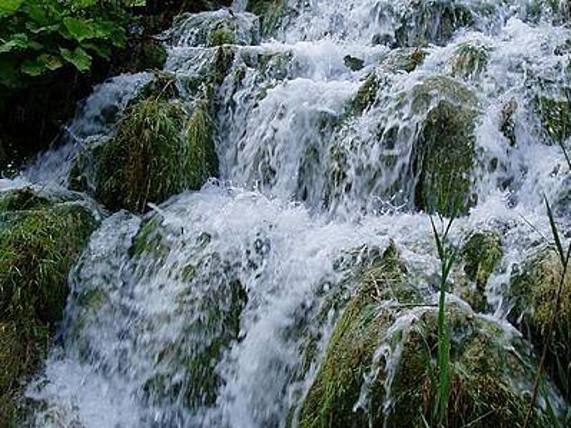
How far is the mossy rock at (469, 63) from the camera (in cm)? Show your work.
Edges: (451, 61), (487, 61)
Real size ≈ 29.6 cm
Apparent size = 487 - 451 = 36 px
Focal length ≈ 740 px
Distance from the camera = focal length * real size / apparent size = 740 * 29.6 / 36 = 608.4 cm
